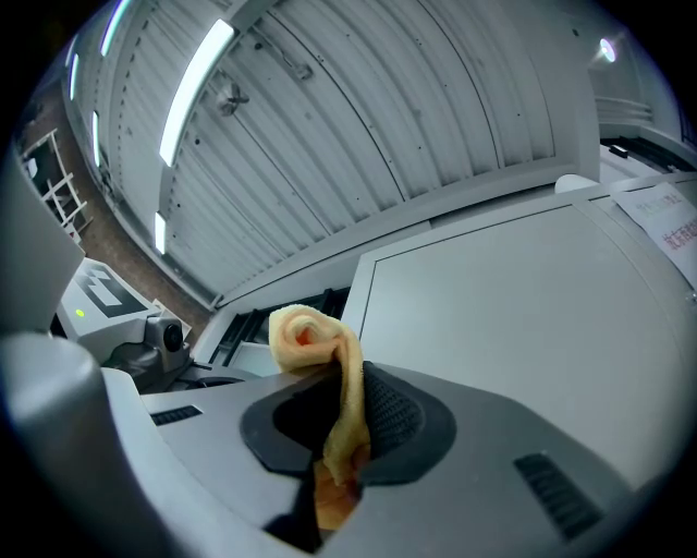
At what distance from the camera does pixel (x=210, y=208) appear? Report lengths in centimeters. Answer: Estimated at 160.2 centimeters.
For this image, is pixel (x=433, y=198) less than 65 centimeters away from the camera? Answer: No.
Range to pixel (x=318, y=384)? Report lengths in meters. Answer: The depth is 0.076 meters.
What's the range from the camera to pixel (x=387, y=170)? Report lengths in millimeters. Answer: 1044 millimeters or so.
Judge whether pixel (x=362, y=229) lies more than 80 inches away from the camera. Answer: No.
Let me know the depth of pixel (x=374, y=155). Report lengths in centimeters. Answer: Depth: 98.5 centimeters.
